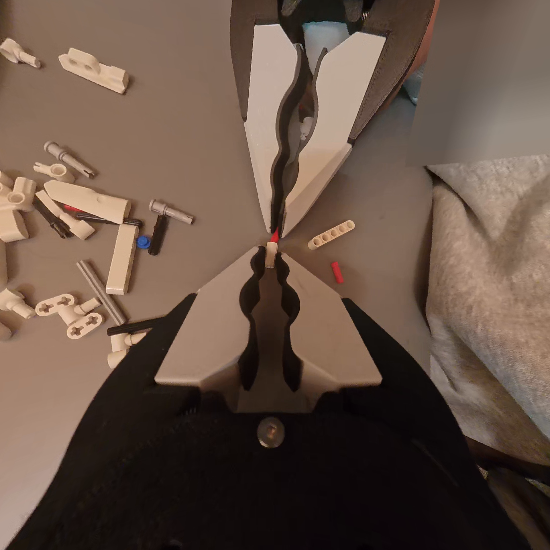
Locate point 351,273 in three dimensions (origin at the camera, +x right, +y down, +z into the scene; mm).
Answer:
(57, -1, 171)

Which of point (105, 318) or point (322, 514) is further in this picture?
point (105, 318)

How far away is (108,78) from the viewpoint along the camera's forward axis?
0.145 m

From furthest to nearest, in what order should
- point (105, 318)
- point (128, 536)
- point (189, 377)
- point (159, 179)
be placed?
point (159, 179) → point (105, 318) → point (189, 377) → point (128, 536)

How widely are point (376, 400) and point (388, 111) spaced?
0.262 m

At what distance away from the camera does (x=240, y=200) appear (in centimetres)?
15.7

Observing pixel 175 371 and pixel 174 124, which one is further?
pixel 174 124

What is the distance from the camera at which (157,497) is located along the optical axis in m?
0.041

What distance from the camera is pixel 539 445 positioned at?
16.3 cm

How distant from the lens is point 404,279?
0.183 metres

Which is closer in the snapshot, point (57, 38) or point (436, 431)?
point (436, 431)

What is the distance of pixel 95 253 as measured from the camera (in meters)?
0.126

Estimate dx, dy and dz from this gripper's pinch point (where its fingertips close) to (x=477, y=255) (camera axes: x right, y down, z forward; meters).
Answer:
(0.141, 0.001, 0.007)

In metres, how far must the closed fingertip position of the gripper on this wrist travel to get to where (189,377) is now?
0.101

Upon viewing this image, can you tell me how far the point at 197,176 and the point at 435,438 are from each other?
0.168 meters

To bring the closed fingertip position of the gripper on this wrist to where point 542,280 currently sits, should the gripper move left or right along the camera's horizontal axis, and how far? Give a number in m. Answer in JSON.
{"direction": "right", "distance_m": 0.162}

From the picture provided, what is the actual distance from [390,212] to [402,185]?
0.033 m

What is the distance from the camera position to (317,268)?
163mm

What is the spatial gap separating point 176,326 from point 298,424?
2.04 inches

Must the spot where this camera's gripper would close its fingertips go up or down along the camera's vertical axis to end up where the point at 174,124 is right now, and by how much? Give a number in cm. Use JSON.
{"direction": "up", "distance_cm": 8.7}

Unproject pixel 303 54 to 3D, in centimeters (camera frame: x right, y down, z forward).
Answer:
(1.4, -10.8, 11.3)

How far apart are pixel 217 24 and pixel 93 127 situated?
0.136 meters

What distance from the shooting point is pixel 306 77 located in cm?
12.1

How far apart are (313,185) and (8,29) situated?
20.4cm

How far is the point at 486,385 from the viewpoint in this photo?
16.5 cm

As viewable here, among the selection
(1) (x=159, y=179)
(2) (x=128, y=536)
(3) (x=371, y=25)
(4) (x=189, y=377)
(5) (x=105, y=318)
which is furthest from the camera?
(1) (x=159, y=179)

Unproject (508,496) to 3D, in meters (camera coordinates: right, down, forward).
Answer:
(0.177, 0.168, 0.175)
